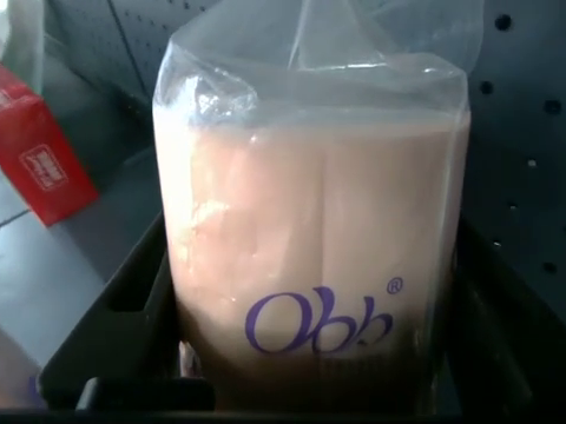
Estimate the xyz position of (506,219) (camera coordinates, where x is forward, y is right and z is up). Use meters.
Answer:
(0.196, 0.112, -0.004)

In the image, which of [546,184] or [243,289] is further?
[546,184]

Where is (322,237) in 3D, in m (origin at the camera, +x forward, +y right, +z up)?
(0.074, 0.008, -0.005)

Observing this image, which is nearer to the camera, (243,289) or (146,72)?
(243,289)

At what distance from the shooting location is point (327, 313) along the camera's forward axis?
79 millimetres

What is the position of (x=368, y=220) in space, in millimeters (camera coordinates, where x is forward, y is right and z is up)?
(74, 16, -2)

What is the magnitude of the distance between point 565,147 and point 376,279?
0.130 m

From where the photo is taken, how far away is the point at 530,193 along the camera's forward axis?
0.179 metres

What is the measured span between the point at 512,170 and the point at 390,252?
0.136 meters

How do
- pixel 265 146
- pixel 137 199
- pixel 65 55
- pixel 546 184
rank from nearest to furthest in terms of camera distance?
pixel 265 146 < pixel 546 184 < pixel 137 199 < pixel 65 55

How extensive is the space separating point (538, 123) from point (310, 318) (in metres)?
0.140

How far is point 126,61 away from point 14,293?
29.9 centimetres

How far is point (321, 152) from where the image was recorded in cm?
6.9

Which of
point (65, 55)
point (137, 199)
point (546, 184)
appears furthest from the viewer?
point (65, 55)

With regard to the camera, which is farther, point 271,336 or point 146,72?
point 146,72

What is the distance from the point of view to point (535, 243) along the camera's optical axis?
0.191 metres

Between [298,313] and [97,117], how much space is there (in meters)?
0.592

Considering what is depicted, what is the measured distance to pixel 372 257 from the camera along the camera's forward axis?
0.251 ft

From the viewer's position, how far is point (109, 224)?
412 millimetres

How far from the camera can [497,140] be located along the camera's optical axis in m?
0.176

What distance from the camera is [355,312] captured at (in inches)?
3.13

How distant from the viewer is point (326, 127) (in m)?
0.067

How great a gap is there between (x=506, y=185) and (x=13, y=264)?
0.434 meters
